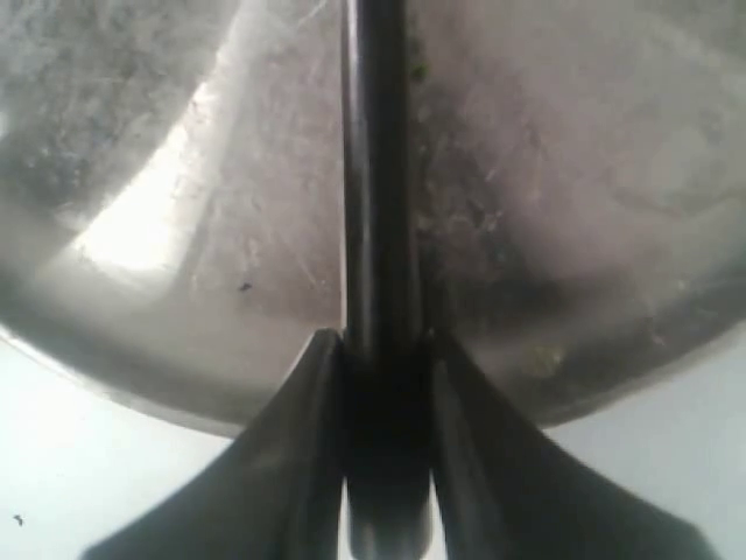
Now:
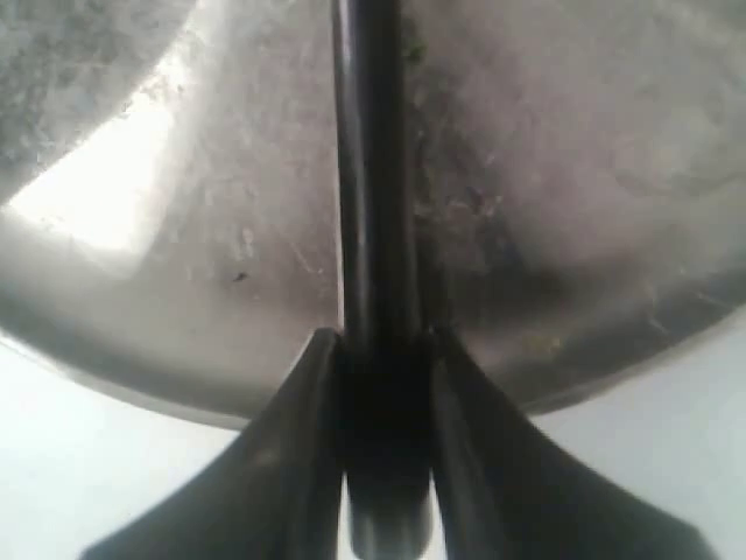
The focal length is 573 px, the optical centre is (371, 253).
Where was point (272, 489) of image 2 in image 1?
on the gripper
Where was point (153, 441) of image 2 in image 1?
hidden
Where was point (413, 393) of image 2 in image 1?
on the gripper
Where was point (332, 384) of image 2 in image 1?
on the gripper
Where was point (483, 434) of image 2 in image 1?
on the gripper
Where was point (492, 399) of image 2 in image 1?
on the gripper
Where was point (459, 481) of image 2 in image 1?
on the gripper
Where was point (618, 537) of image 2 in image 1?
on the gripper
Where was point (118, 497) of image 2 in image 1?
out of view
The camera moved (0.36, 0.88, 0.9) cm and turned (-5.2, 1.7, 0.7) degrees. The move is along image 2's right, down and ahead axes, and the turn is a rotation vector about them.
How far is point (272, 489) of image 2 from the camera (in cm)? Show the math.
Same point in image 1: it moves with the camera, so can't triangulate
Depth by eye ≈ 6.9 cm
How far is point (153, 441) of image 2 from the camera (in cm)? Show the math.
Same point in image 1: hidden, so can't triangulate
Depth by eye ≈ 16.1 cm
